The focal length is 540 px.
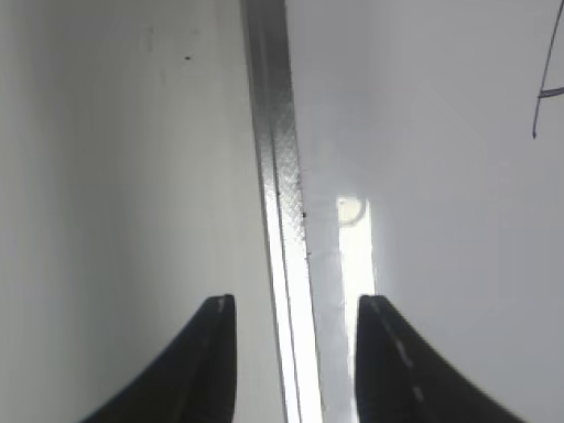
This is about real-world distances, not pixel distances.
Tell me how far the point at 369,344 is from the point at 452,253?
0.528ft

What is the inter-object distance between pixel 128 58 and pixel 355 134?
0.341 feet

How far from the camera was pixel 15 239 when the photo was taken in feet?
0.81

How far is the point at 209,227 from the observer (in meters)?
0.25

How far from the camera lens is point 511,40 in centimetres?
23.2

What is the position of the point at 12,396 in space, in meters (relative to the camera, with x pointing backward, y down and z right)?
(-0.264, 0.088, -0.129)

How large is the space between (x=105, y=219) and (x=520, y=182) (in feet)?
0.62

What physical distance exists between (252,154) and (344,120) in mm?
43

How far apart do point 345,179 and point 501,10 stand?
0.317ft

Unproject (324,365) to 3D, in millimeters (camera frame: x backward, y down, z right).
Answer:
(-263, 73, 20)

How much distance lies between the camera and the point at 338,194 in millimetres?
244

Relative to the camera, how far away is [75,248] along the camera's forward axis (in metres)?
0.25

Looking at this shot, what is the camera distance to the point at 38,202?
24.4 cm

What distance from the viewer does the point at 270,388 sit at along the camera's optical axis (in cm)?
26.8

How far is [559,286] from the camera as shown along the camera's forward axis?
258 mm

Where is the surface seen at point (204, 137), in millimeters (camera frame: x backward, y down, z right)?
(-240, -33, -35)

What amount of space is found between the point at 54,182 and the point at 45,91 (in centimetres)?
4.0

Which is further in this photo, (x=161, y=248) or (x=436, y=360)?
(x=161, y=248)

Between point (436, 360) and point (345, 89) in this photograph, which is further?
point (345, 89)

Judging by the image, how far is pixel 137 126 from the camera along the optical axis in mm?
238
